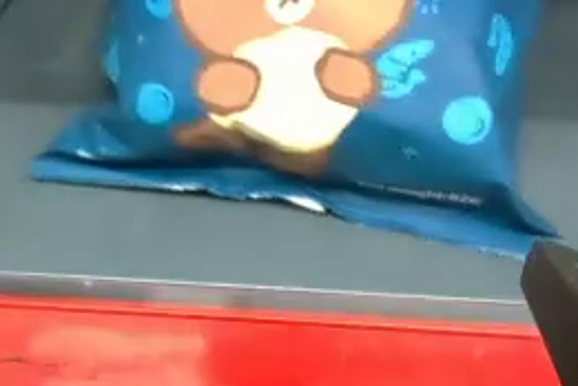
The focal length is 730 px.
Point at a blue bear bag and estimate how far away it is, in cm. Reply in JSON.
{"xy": [328, 1], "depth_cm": 27.1}
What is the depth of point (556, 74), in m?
0.378
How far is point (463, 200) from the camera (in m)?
0.296
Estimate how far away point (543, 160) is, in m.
0.321
